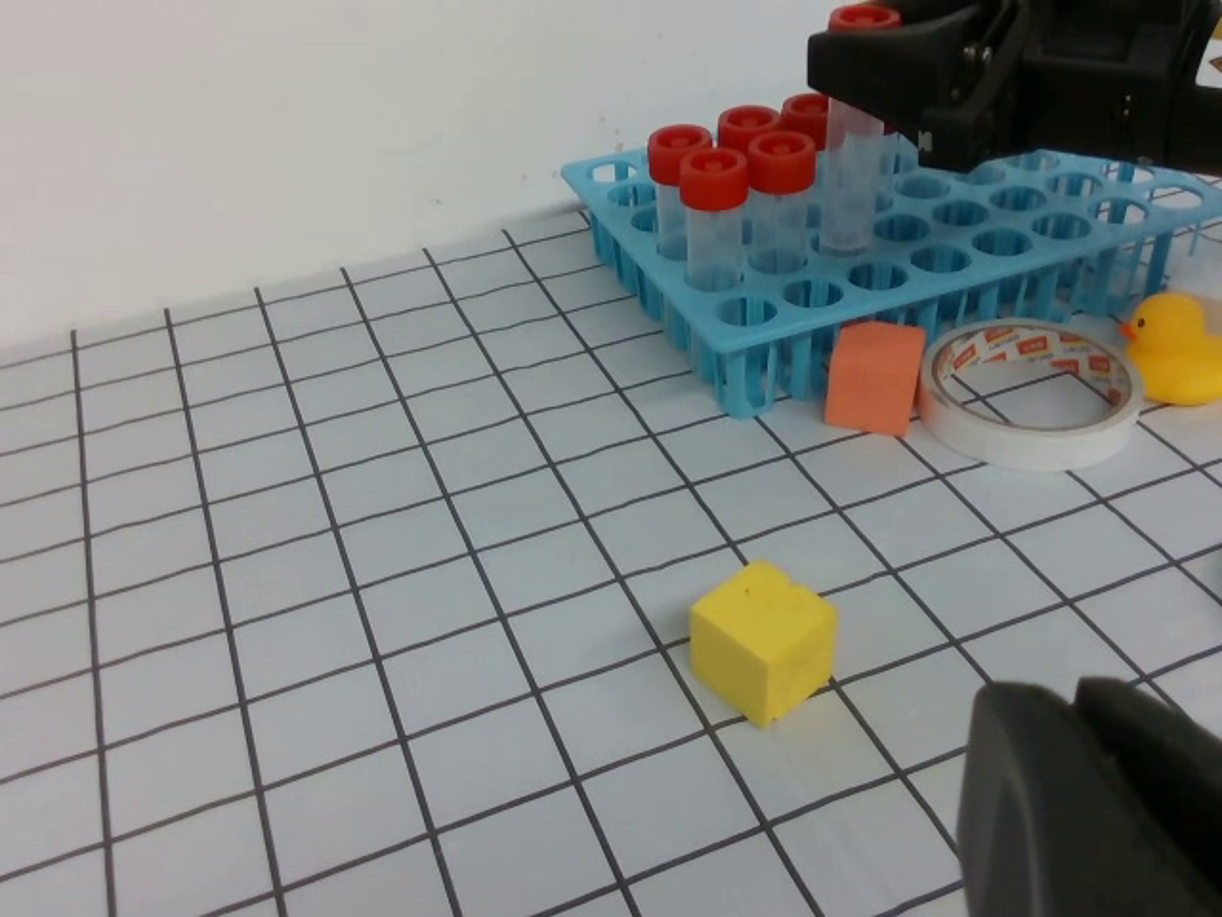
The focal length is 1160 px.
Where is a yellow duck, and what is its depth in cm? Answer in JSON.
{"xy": [1171, 346], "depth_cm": 50.9}
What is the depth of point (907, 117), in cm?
42.3
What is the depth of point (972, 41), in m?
0.41
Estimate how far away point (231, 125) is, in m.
0.60
